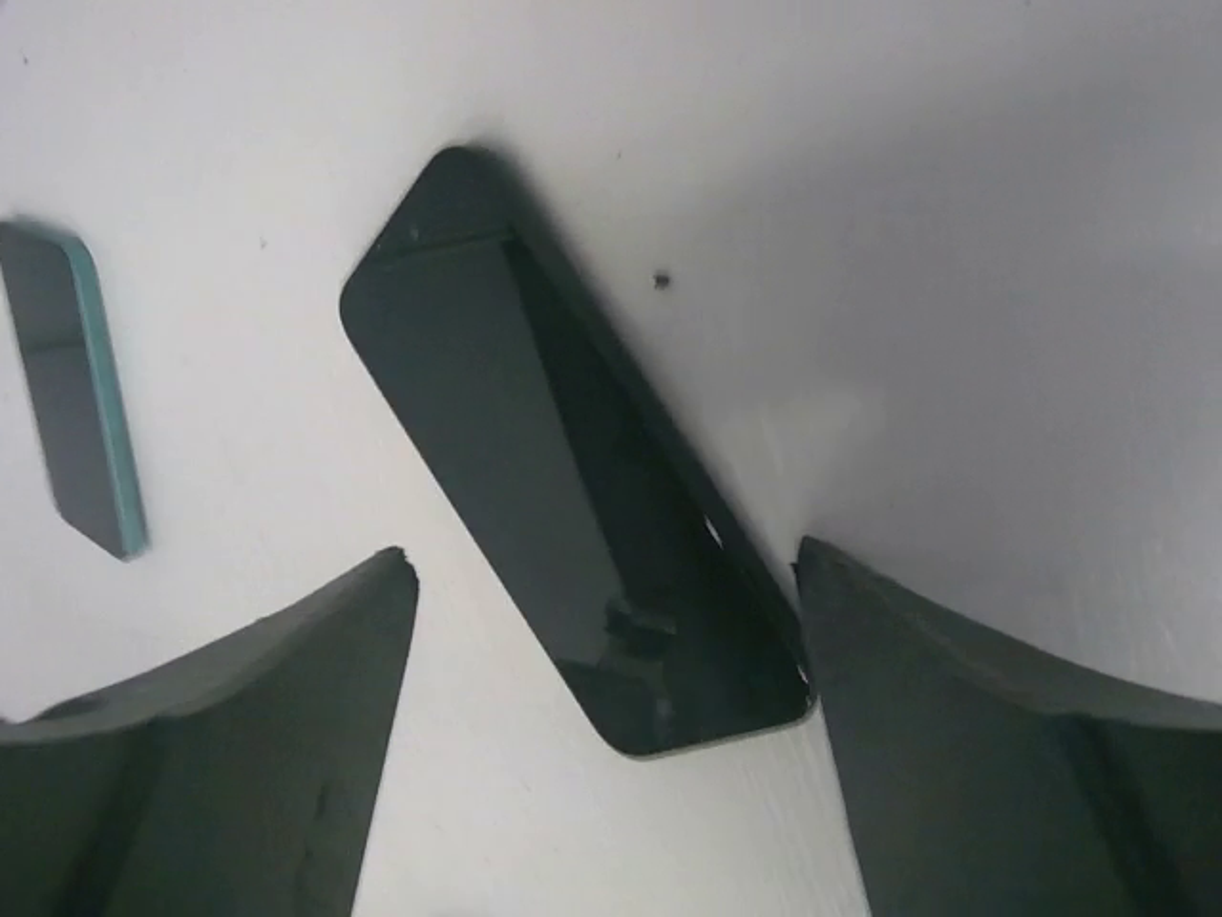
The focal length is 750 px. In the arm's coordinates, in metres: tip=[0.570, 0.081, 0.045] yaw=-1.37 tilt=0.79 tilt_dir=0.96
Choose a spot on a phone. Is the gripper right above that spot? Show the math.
Phone: at (48, 268)
Going straight down, the gripper lands at: (665, 518)
Error right in the picture ≈ -0.285 m
Error up in the picture ≈ 0.043 m
Picture right, in the arm's axes = (cos(yaw), sin(yaw)) = (cos(-1.37), sin(-1.37)) = (0.199, -0.980)
Picture up, in the arm's axes = (-sin(yaw), cos(yaw)) = (0.980, 0.199)
Move = error right × picture right + error up × picture up = -0.285 × (0.199, -0.980) + 0.043 × (0.980, 0.199) = (-0.015, 0.288) m
Target = tip + move = (0.570, 0.081) + (-0.015, 0.288) = (0.555, 0.369) m
Distance to move = √((-0.015)² + 0.288²) = 0.288 m
Lined up (within 0.02 m)? 0.288 ≥ 0.02, so no
